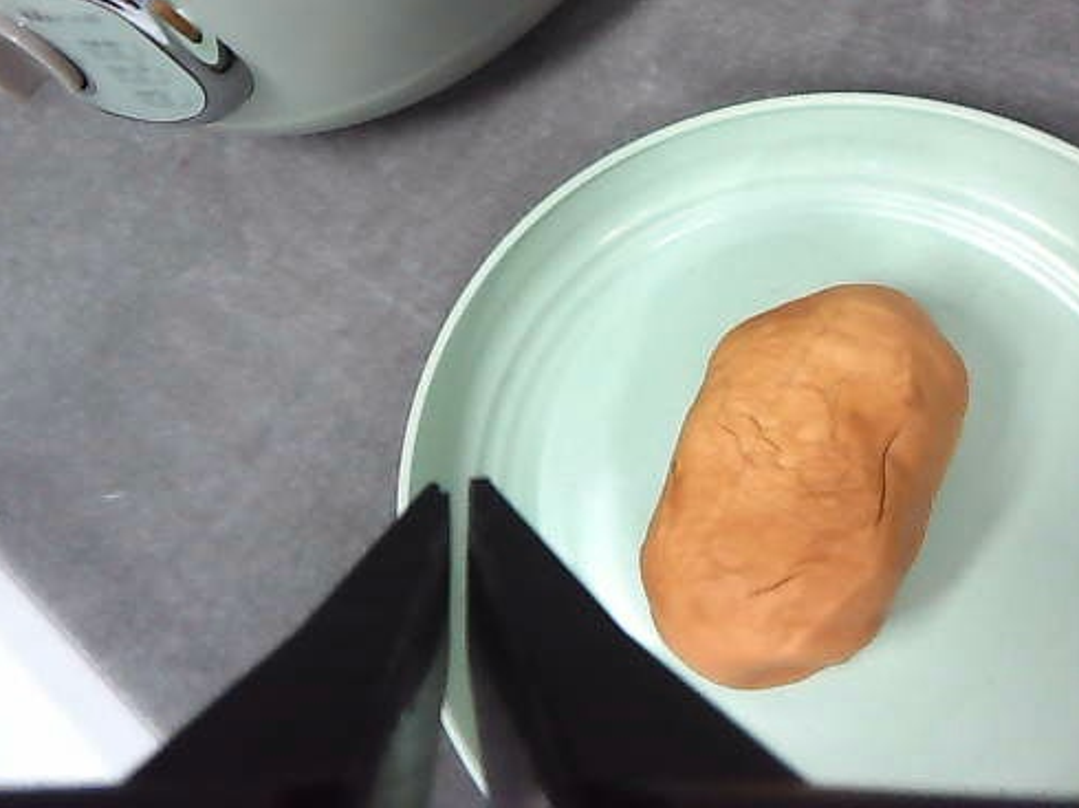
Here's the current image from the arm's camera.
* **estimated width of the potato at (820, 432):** 5.1 centimetres
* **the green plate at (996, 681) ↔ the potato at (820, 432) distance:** 7.6 centimetres
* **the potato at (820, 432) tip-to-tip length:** 8.7 centimetres
